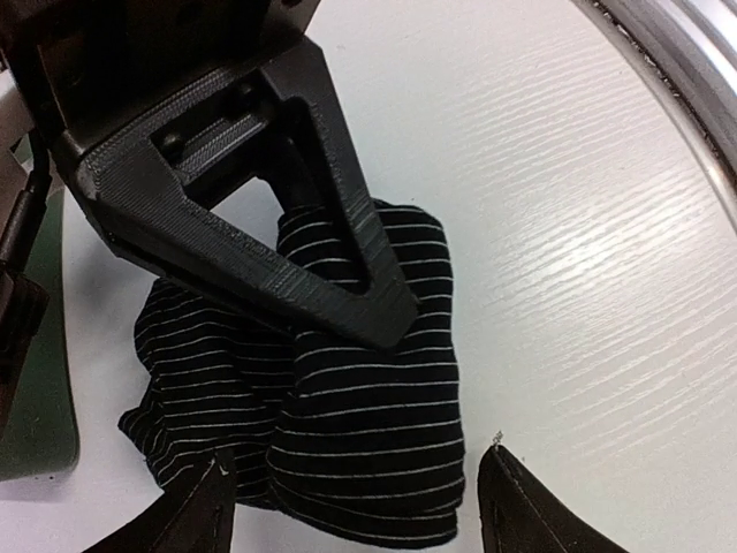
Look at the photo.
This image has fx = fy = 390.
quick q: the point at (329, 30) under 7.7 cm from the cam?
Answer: No
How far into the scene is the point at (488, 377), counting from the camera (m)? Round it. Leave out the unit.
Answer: 0.12
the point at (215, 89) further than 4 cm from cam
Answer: Yes
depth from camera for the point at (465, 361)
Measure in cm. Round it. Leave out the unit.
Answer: 12
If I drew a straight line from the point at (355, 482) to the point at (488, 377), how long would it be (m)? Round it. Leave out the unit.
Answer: 0.06
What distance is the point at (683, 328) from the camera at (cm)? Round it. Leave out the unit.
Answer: 10
